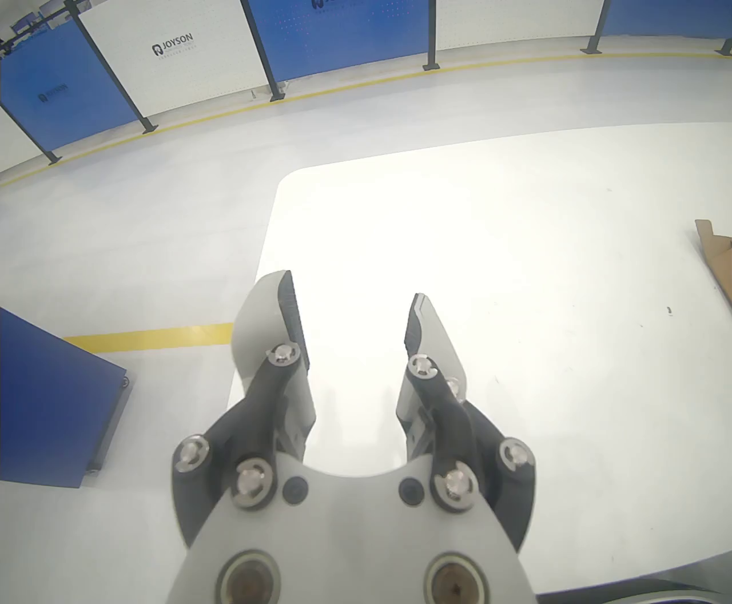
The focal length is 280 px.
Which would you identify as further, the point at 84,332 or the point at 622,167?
the point at 84,332

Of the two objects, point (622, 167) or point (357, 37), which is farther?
point (357, 37)

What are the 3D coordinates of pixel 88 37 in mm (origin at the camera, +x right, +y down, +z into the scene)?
(-2538, -2510, 2215)

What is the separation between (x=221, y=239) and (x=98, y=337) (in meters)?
0.817

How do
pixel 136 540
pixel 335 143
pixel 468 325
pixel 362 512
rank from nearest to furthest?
pixel 362 512
pixel 468 325
pixel 136 540
pixel 335 143

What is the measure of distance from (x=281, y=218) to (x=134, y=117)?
3884 mm

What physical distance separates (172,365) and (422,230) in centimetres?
129.2

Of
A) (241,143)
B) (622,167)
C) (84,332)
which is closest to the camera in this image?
(622,167)

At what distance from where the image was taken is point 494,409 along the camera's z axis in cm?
24.7

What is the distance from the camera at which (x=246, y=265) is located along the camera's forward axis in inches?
56.92

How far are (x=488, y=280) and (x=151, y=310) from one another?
5.341 feet

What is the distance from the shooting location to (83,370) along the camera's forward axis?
3.024ft

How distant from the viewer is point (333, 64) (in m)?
2.495

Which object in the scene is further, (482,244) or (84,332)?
(84,332)

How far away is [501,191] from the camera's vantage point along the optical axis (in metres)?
0.412

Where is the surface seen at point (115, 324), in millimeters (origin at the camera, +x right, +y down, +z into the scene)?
(-1267, 118, 1393)

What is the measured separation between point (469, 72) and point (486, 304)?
9.547ft

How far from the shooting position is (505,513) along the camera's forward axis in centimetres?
6.4

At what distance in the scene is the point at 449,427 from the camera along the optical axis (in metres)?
0.076

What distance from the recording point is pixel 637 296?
28.3 centimetres

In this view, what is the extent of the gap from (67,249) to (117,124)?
2.061 m

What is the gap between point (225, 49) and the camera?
2387 millimetres

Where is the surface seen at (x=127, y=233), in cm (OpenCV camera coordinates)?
(-155.8, -46.8, 180.6)
